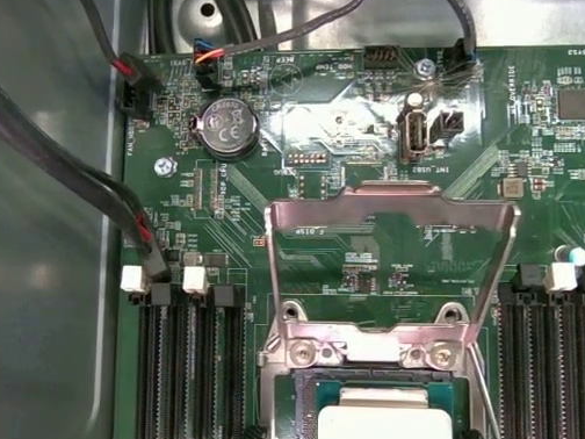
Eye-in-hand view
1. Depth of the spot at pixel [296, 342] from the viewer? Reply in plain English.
The spot at pixel [296, 342] sits about 15.6 cm away.
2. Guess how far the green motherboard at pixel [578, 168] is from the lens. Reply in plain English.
I'd estimate 15.8 cm.
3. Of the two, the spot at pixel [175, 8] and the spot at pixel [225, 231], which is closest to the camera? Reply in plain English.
The spot at pixel [225, 231] is the nearer one.
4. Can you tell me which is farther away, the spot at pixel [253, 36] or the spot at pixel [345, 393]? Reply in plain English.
The spot at pixel [253, 36], by depth.
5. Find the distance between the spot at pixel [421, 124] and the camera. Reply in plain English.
I'd say 15.1 cm.
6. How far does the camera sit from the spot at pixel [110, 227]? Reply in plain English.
16.5 cm from the camera.
